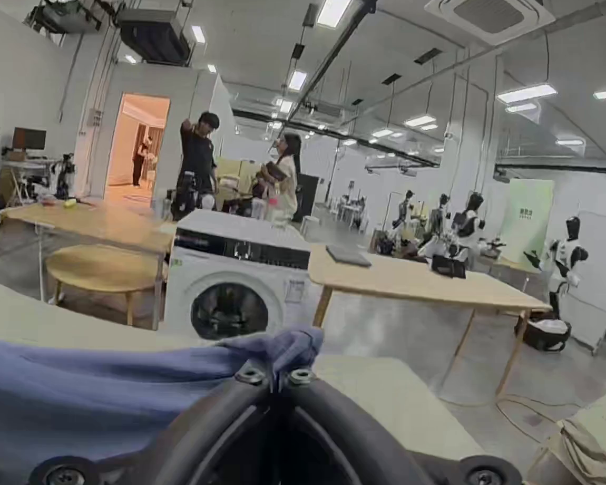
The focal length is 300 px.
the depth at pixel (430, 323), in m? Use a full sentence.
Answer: The estimated depth of pixel (430, 323) from the camera is 3.12 m.
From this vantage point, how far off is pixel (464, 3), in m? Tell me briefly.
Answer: The distance from the camera to pixel (464, 3) is 2.05 m.
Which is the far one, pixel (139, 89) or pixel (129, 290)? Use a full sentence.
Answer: Ranking pixel (139, 89) and pixel (129, 290) by depth, the farther comes out as pixel (139, 89).
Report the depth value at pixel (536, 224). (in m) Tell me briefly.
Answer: Pixel (536, 224) lies at roughly 3.64 m from the camera.
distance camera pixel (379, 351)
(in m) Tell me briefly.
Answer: The camera sees pixel (379, 351) at a depth of 2.34 m.
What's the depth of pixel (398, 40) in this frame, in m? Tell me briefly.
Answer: By my estimate, pixel (398, 40) is 6.06 m from the camera.
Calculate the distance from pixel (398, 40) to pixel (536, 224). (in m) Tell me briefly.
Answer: The estimated distance from pixel (536, 224) to pixel (398, 40) is 5.37 m.
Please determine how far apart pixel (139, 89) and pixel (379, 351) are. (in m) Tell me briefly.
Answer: distance from pixel (139, 89) to pixel (379, 351) is roughly 6.30 m
